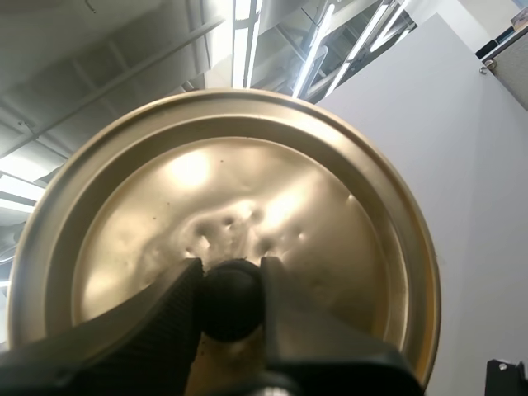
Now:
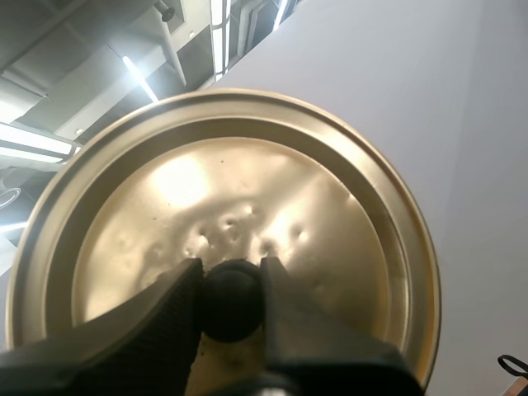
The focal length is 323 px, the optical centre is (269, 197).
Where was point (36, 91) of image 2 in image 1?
[64, 154]
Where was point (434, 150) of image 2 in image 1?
[443, 242]
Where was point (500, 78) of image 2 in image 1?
[503, 176]
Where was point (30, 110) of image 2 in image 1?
[54, 171]
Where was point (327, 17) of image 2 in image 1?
[340, 115]
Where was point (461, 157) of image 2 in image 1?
[470, 250]
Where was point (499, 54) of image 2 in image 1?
[500, 155]
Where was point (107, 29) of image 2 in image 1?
[137, 104]
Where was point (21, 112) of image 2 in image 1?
[45, 172]
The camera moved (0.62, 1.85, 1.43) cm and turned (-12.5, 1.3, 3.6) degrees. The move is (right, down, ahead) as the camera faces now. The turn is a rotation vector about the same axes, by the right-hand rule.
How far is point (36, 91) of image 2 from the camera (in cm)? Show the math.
In image 1: (64, 154)
Lens distortion: small
With the camera's turn undone = (64, 154) rotated by (12.5, -1.3, -3.6) degrees = (38, 92)
Disparity in x = 38 - 36 = 2 px, too small to triangulate
Depth by eye ≈ 252.8 cm
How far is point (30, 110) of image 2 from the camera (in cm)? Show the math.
In image 1: (54, 171)
Lens distortion: small
With the camera's turn undone = (54, 171) rotated by (12.5, -1.3, -3.6) degrees = (31, 112)
Disparity in y = 112 - 110 = 2 px, too small to triangulate
Depth by eye ≈ 265.3 cm
